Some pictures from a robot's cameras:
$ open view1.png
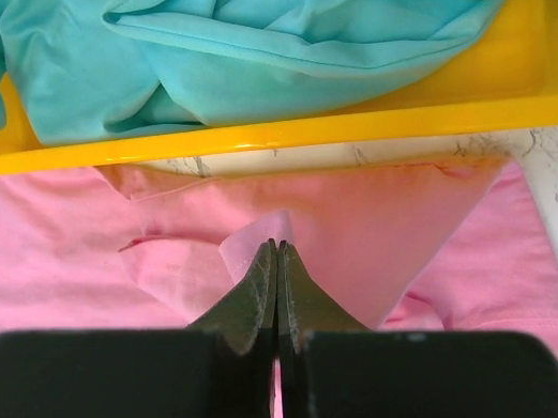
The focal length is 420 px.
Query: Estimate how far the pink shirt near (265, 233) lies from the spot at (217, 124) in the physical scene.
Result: About 0.083 meters
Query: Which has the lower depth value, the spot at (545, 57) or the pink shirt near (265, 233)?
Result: The pink shirt near (265, 233)
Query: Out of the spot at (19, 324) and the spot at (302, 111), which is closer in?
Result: The spot at (302, 111)
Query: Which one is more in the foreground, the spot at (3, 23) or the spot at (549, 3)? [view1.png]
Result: The spot at (549, 3)
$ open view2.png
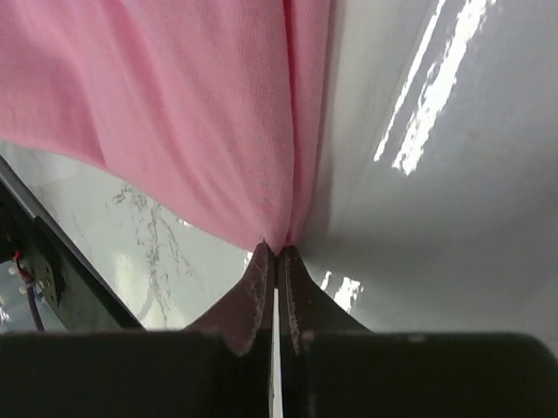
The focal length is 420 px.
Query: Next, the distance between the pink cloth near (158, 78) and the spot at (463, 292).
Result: About 0.129 meters
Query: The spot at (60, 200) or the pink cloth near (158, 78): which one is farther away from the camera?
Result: The spot at (60, 200)
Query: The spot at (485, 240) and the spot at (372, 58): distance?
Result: About 0.054 meters
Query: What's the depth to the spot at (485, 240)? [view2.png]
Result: About 0.103 meters
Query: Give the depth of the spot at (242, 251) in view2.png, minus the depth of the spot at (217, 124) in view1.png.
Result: -0.044 meters
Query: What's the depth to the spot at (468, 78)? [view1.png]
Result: About 0.218 meters
